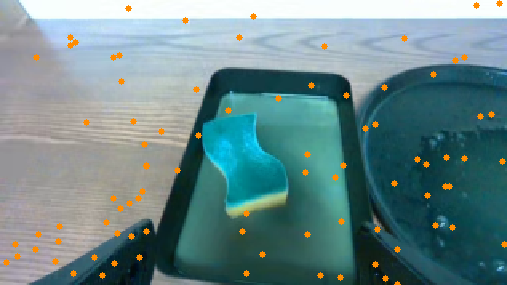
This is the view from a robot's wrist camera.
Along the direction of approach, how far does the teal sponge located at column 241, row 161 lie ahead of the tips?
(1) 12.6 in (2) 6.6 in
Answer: 2
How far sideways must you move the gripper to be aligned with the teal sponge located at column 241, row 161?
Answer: left 0.6 in
